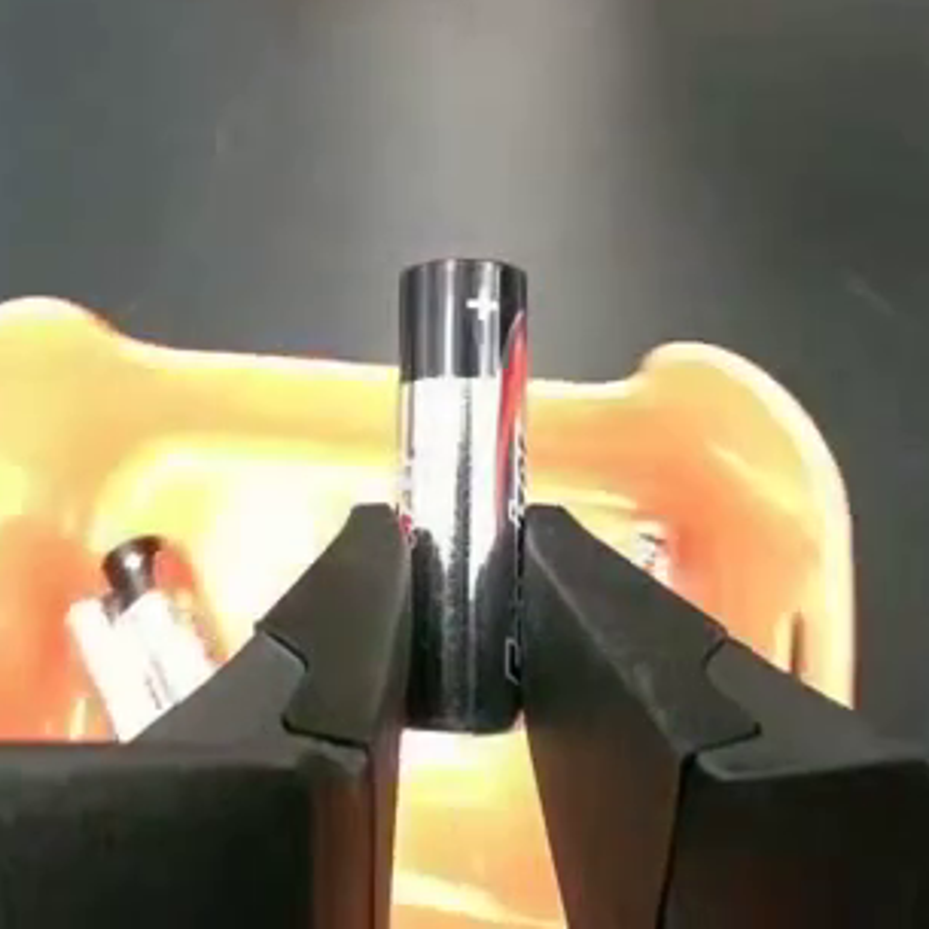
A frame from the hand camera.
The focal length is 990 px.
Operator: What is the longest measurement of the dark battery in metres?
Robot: 0.048
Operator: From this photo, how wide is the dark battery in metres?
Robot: 0.012
